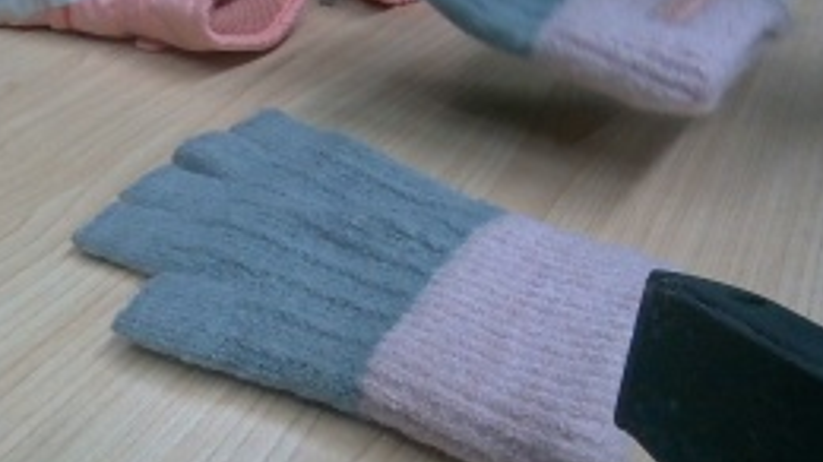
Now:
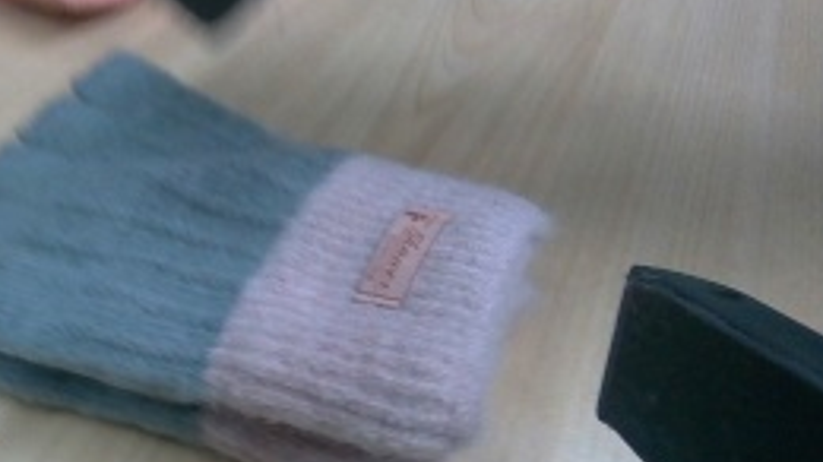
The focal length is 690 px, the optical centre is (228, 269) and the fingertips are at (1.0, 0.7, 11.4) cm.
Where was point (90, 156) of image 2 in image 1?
[241, 177]
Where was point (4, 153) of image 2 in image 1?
[158, 171]
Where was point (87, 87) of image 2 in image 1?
[238, 126]
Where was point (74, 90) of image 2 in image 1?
[226, 126]
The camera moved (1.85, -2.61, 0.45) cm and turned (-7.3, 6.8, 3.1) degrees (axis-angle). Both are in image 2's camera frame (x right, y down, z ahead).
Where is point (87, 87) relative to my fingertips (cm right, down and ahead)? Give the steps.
Same point in image 1: (238, 126)
Lens distortion: small
With the camera's turn undone = (238, 126) rotated by (7.3, -6.8, -3.1) degrees = (144, 32)
Disparity in x = 144 - 87 = 57 px
Pixels from centre = 144 - 228 = -84 px
Depth = (focal length * move right - pixels from centre * move ahead) / disparity = (690 * 1.85 - (-84) * 0.45) / 57 = (1276.5 - (-37.8)) / 57 = 1314.3 / 57 = 23.1 cm
Right of the camera = (x - centre x) * depth / focal length = (87 - 228) * 23.1 / 690 = -4.7 cm
Down from the camera = (y - centre y) * depth / focal length = (87 - 269) * 23.1 / 690 = -6.1 cm
From the fingertips = (right, down, depth) - fingertips = (-4.7, -6.1, 23.1) - (1.0, 0.7, 11.4) = (-5.7, -6.8, 11.7) cm
Is that point where the fingertips would close? no
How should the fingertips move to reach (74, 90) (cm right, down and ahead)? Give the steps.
Same point in image 1: (226, 126)
Lens distortion: small
With the camera's turn undone = (226, 126) rotated by (7.3, -6.8, -3.1) degrees = (132, 32)
Disparity in x = 132 - 74 = 58 px
Pixels from centre = 132 - 228 = -96 px
Depth = (focal length * move right - pixels from centre * move ahead) / disparity = (690 * 1.85 - (-96) * 0.45) / 58 = (1276.5 - (-43.2)) / 58 = 1319.7 / 58 = 22.8 cm
Right of the camera = (x - centre x) * depth / focal length = (74 - 228) * 22.8 / 690 = -5.1 cm
Down from the camera = (y - centre y) * depth / focal length = (90 - 269) * 22.8 / 690 = -5.9 cm
From the fingertips = (right, down, depth) - fingertips = (-5.1, -5.9, 22.8) - (1.0, 0.7, 11.4) = (-6.1, -6.6, 11.4) cm
Is that point where the fingertips would close? no
